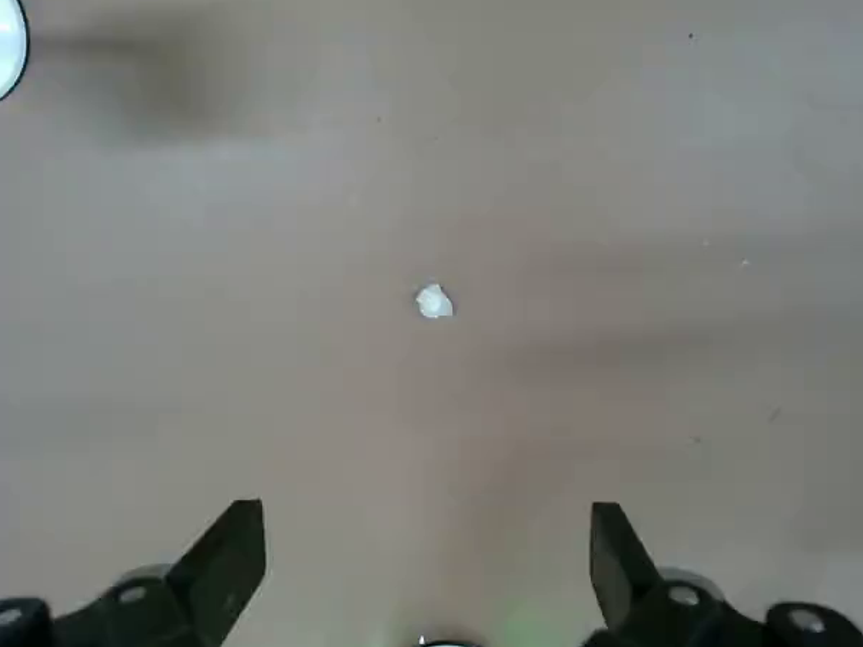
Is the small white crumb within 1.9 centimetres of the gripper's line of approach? No
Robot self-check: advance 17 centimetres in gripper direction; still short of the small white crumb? Yes
